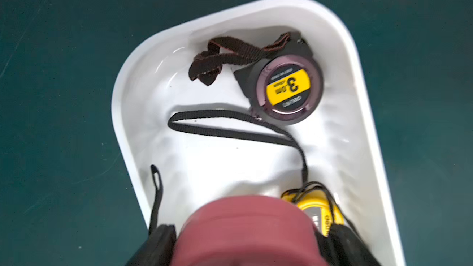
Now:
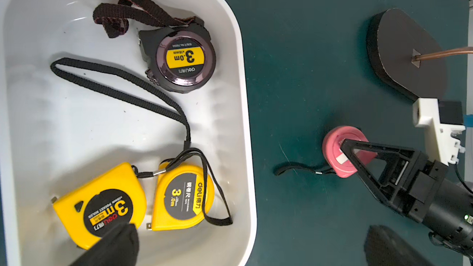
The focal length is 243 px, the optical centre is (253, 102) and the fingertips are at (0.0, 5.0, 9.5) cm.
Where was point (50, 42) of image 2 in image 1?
[161, 101]
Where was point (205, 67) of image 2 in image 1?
[313, 91]
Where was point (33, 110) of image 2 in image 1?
[167, 168]
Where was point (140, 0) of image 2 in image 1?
[227, 40]
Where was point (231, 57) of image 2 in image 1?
[342, 64]
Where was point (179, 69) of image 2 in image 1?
[282, 102]
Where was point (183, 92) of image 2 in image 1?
[292, 124]
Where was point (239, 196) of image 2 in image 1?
[376, 224]
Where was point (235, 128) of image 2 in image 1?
[357, 141]
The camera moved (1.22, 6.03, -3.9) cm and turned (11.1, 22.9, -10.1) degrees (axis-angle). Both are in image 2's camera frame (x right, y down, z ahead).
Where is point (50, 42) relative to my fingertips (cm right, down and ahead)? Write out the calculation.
In image 1: (161, 101)
Lens distortion: small
Corrected for the turn = (161, 101) rotated by (-11.1, -22.9, 10.1) degrees = (17, 124)
Parallax in y = 124 - 42 = 82 px
Pixels from centre = 124 - 102 = 22 px
Depth = (focal length * move down - pixels from centre * move ahead) / parallax = (243 * 6.03 - 22 * (-3.9)) / 82 = (1465.29 - (-85.8)) / 82 = 1551.09 / 82 = 18.9 cm
Right of the camera: about -15.8 cm
Down from the camera: about -4.4 cm
From the fingertips = (right, down, depth) - fingertips = (-15.8, -4.4, 18.9) - (0.0, 5.0, 9.5) = (-15.8, -9.4, 9.4) cm
Would the fingertips close on that exact spot? no
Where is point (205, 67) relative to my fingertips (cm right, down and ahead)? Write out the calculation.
In image 1: (313, 91)
Lens distortion: small
Corrected for the turn = (313, 91) rotated by (-11.1, -22.9, 10.1) degrees = (211, 141)
Parallax in y = 141 - 67 = 74 px
Pixels from centre = 141 - 102 = 39 px
Depth = (focal length * move down - pixels from centre * move ahead) / parallax = (243 * 6.03 - 39 * (-3.9)) / 74 = (1465.29 - (-152.1)) / 74 = 1617.39 / 74 = 21.9 cm
Right of the camera: about -4.2 cm
Down from the camera: about -2.9 cm
From the fingertips = (right, down, depth) - fingertips = (-4.2, -2.9, 21.9) - (0.0, 5.0, 9.5) = (-4.2, -7.9, 12.4) cm
Would the fingertips close on that exact spot? no
